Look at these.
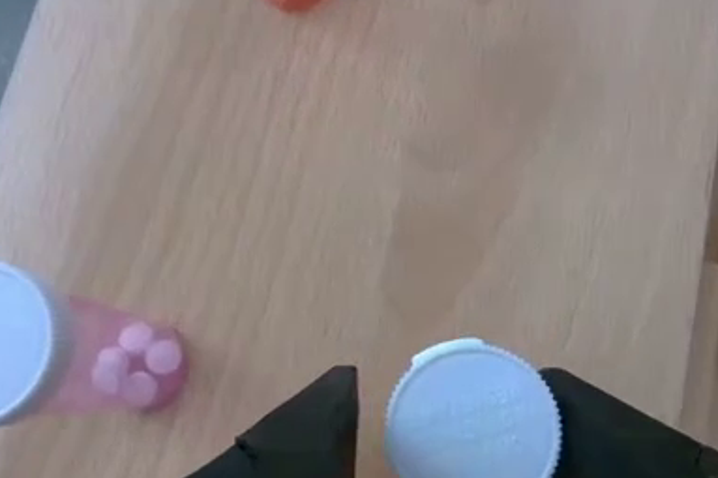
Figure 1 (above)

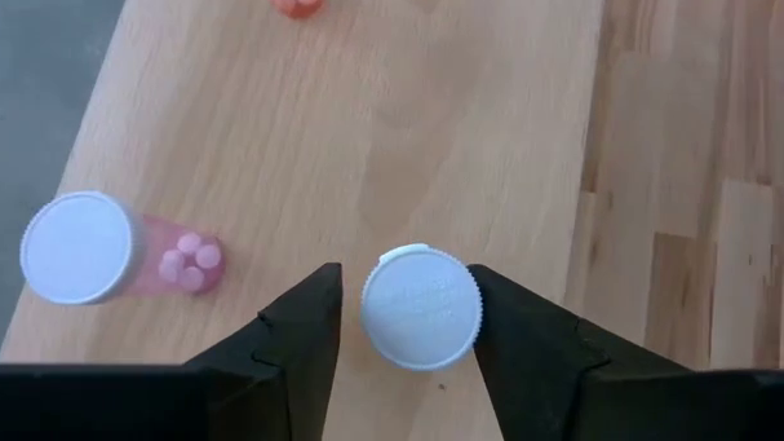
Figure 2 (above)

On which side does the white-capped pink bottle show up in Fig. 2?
left
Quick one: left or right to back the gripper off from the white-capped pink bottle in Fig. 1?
right
